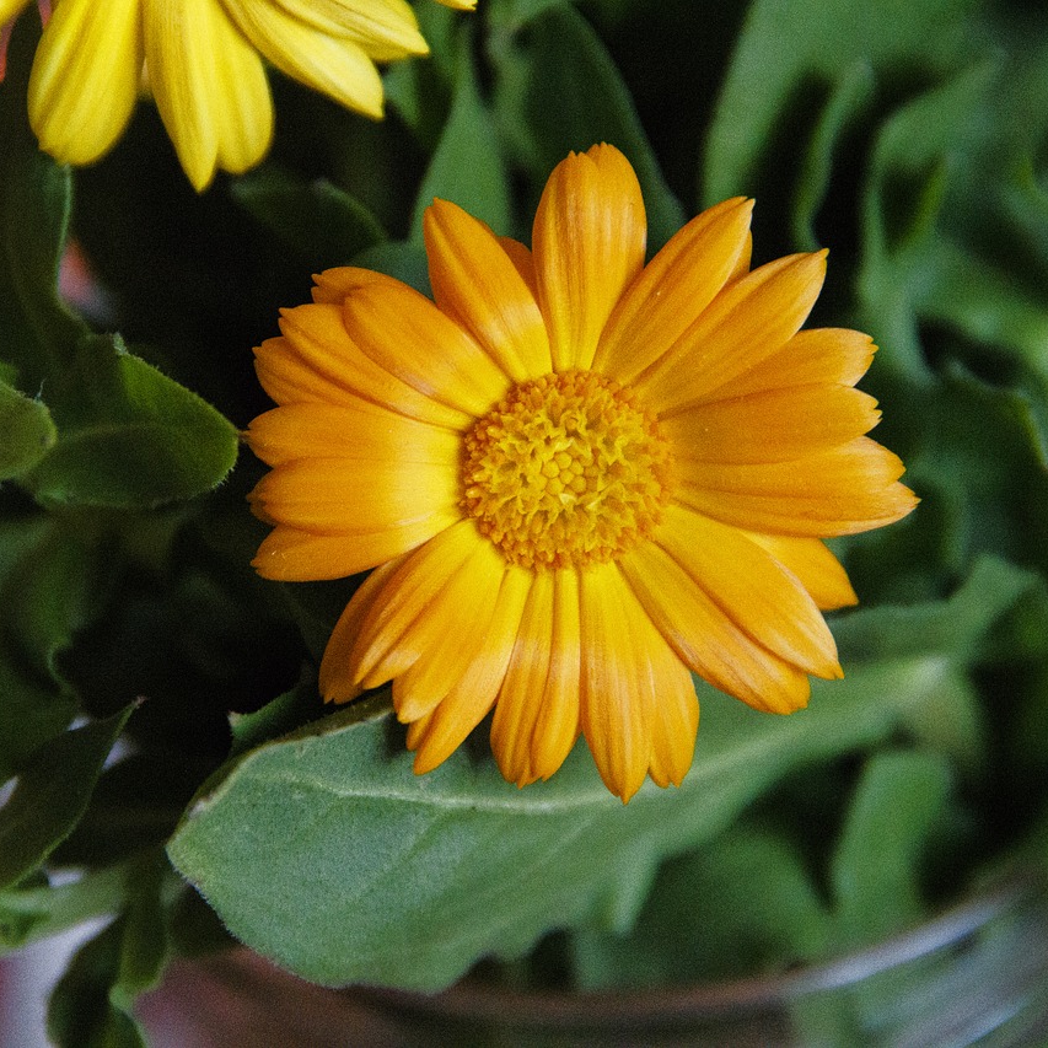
length estimate for the yellow petal located at (801, 492) (cm) ... 1.8
the daisy-like bloom located at (574, 477) real width (cm) ... 5.1
width of the yellow disc floret located at (564, 472) in scene (cm) ... 1.7
the yellow petal located at (801, 492) grip opening (cm) ... 0.6
